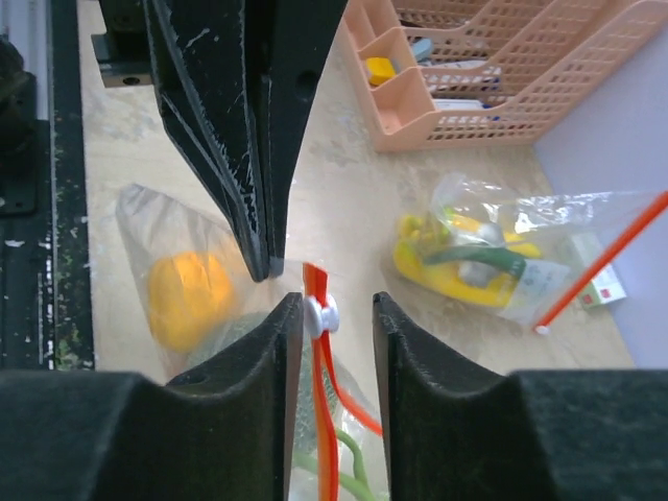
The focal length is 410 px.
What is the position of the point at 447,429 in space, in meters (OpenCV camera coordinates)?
(0.014, 0.022, 0.052)

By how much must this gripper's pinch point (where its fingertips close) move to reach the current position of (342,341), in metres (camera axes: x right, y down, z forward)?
(0.003, 0.088, 0.346)

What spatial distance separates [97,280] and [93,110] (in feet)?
0.776

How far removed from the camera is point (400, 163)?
63.3 centimetres

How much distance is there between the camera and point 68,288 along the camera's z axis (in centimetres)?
43.9

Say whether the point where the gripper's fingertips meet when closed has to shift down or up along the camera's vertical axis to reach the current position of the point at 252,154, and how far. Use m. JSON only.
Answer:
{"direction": "up", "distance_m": 0.049}

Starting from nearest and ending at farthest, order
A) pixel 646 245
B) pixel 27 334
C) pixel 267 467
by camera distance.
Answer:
pixel 267 467
pixel 27 334
pixel 646 245

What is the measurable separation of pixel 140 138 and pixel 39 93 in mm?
135

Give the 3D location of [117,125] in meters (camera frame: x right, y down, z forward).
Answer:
(-0.290, -0.169, 0.526)

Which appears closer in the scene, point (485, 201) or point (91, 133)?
point (485, 201)

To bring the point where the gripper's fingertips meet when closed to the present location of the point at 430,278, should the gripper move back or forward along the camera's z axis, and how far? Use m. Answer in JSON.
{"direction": "forward", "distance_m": 0.344}

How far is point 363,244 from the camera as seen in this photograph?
0.558 m

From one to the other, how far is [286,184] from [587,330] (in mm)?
618

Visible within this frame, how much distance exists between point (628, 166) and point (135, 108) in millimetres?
701

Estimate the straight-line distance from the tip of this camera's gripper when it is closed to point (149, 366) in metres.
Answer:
0.356

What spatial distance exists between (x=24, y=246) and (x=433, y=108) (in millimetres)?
530

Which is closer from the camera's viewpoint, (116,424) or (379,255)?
(116,424)

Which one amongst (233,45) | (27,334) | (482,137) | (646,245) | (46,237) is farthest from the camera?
(482,137)

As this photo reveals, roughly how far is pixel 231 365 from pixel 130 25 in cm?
12.6

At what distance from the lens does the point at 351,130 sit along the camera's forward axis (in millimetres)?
631

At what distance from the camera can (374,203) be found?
589mm

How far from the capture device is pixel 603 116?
616 mm

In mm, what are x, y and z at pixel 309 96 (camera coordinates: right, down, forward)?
(-10, -50, 129)

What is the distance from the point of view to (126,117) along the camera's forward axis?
53.5 cm

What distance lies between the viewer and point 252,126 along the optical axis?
12.9cm

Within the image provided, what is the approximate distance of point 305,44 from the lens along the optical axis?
0.380 ft

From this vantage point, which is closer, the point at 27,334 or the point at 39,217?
the point at 27,334
